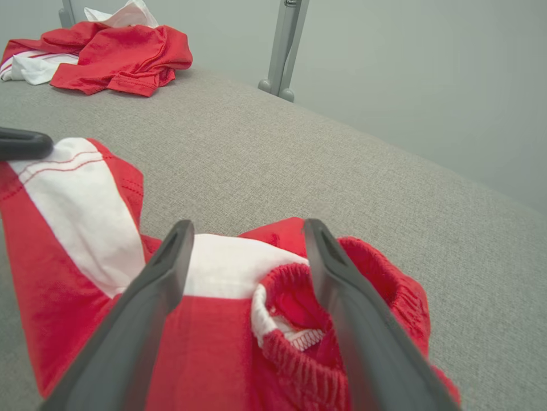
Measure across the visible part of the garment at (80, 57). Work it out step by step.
Actual span ≈ 27.0 cm
Edge pixels: (4, 53), (191, 63)
Span in pixels = sqrt((191 - 4)^2 + (63 - 53)^2) = 187 px
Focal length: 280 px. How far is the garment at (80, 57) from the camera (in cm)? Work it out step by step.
Depth = focal length * actual span / span in pixels = 280 * 27.0 / 187 = 40.4 cm
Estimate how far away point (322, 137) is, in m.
0.350
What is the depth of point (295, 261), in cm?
14.1
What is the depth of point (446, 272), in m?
0.221
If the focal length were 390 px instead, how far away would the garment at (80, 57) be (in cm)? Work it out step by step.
Depth = focal length * actual span / span in pixels = 390 * 27.0 / 187 = 56.3 cm
